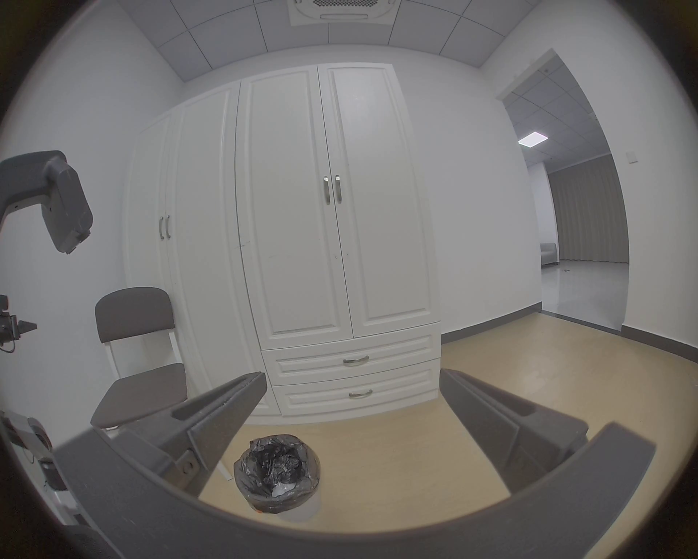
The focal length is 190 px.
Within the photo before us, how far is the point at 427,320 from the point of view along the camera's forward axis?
0.78 metres

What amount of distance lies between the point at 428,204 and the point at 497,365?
42.78 inches

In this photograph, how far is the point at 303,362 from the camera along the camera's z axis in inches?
29.61

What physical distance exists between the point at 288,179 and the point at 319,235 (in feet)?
0.85

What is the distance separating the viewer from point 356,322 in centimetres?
75.4

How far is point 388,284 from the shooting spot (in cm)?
74.8

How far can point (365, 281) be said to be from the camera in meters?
0.74

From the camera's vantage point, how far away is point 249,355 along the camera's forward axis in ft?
2.40

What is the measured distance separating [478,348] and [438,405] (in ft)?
2.27

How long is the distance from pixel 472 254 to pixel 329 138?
1.34 metres

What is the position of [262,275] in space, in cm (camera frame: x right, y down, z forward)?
(-34.0, -1.8, 70.4)

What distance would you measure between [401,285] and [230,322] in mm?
741

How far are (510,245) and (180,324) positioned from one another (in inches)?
95.77

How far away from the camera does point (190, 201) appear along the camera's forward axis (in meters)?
0.64

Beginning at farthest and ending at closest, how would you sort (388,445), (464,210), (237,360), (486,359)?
(464,210)
(486,359)
(237,360)
(388,445)

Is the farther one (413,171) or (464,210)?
(464,210)

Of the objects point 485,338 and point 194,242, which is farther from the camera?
point 485,338

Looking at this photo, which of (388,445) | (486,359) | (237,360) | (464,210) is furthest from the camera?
(464,210)

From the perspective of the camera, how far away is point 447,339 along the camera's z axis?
54.76 inches

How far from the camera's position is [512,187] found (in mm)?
1312

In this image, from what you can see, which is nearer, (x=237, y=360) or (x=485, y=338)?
(x=237, y=360)

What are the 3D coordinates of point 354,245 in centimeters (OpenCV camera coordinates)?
(2.4, -13.4, 72.1)

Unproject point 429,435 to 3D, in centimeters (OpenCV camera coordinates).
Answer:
(34.8, 66.4, 62.6)
